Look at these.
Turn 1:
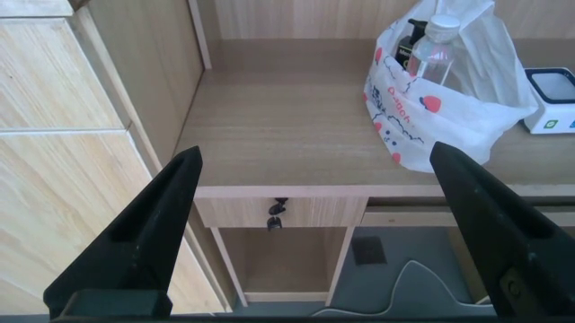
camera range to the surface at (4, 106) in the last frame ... 32.7 centimetres.
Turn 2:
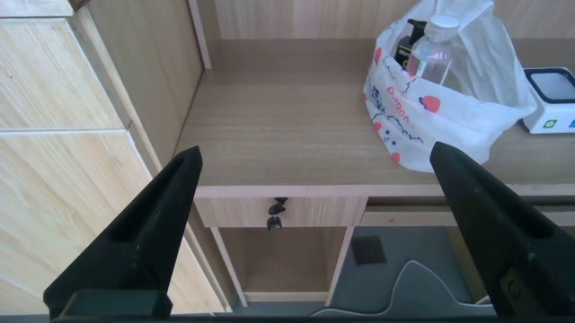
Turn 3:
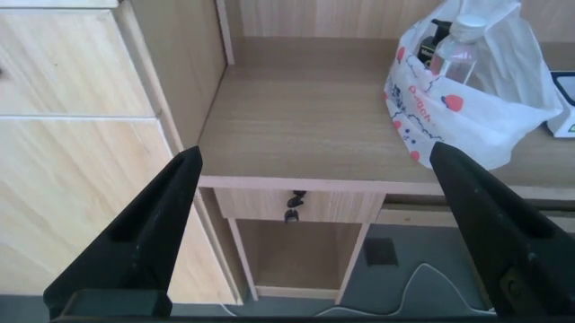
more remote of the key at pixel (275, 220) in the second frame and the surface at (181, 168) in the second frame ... The key at pixel (275, 220) in the second frame.
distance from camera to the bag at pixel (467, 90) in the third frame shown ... 39.6 centimetres.
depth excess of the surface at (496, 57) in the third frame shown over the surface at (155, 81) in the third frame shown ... 17.3 centimetres.
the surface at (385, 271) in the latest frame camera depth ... 104.6 centimetres.
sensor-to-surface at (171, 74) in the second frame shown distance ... 46.5 centimetres.
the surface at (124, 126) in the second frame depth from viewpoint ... 35.4 centimetres.
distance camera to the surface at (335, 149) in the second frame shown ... 48.6 centimetres.
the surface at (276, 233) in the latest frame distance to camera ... 99.6 centimetres.
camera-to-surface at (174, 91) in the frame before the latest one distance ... 47.8 centimetres.
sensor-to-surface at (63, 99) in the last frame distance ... 35.5 centimetres.
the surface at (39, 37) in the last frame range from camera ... 30.0 centimetres.
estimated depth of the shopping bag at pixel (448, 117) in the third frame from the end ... 39.8 centimetres.
